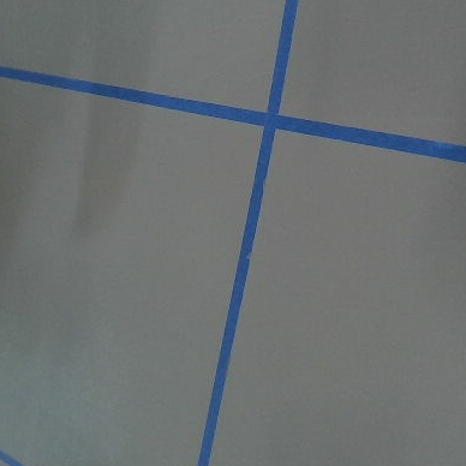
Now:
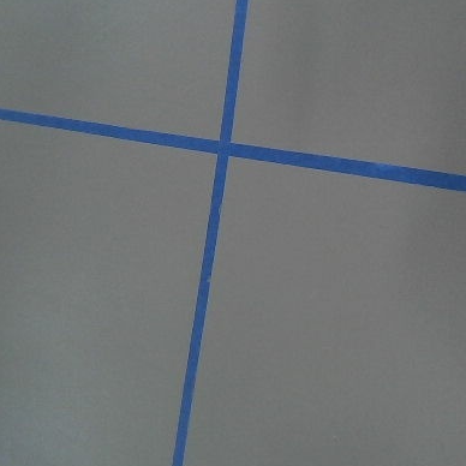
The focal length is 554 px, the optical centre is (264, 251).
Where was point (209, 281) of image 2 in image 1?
[249, 258]
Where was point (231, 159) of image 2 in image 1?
[277, 131]
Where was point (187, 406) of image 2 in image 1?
[221, 384]
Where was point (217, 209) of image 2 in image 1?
[262, 184]
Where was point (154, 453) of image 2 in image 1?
[184, 429]
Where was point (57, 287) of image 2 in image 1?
[90, 257]
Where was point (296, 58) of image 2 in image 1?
[353, 28]
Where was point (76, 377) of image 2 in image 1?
[107, 349]
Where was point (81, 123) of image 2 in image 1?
[122, 90]
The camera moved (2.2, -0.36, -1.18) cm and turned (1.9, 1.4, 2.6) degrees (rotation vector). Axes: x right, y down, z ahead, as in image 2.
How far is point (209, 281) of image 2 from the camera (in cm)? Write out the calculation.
In image 1: (249, 258)
Lens distortion: small
Without the rotation = (249, 258) rotated by (-1.9, -1.4, -2.6) degrees = (236, 277)
Disparity in x = 236 - 209 = 27 px
Pixels from centre = 236 - 264 = -28 px
Depth = (focal length * move right - pixels from centre * move ahead) / disparity = (554 * 2.2 - (-28) * (-1.18)) / 27 = (1218.8 - 33.04) / 27 = 1185.76 / 27 = 43.9 cm
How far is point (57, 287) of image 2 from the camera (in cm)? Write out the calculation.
In image 1: (90, 257)
Lens distortion: small
Without the rotation = (90, 257) rotated by (-1.9, -1.4, -2.6) degrees = (76, 284)
Disparity in x = 76 - 57 = 19 px
Pixels from centre = 76 - 264 = -188 px
Depth = (focal length * move right - pixels from centre * move ahead) / disparity = (554 * 2.2 - (-188) * (-1.18)) / 19 = (1218.8 - 221.84) / 19 = 996.96 / 19 = 52.5 cm
